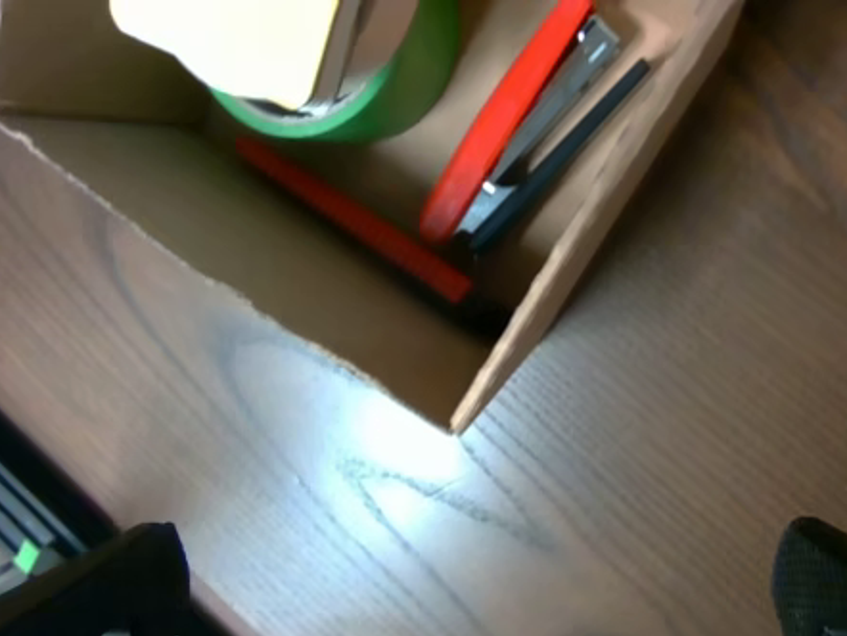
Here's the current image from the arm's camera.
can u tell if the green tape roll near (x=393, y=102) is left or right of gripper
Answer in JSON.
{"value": "left"}
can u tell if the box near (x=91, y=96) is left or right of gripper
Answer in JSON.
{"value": "left"}
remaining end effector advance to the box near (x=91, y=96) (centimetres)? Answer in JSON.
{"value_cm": 17.4}
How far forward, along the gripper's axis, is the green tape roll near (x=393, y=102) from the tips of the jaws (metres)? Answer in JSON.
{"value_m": 0.165}
